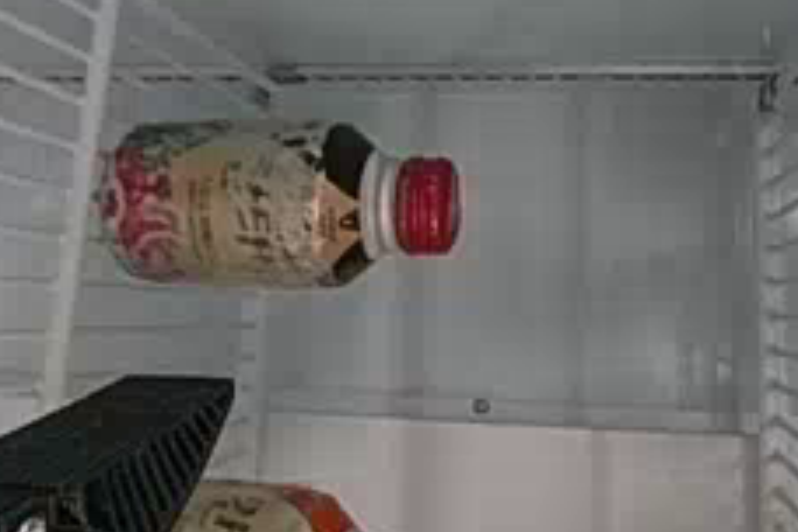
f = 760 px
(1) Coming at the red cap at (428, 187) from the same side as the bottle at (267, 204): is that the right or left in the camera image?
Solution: left
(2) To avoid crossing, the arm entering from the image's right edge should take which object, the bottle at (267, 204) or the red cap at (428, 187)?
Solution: the red cap
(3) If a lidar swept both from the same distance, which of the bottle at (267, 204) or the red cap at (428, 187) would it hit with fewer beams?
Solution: the red cap
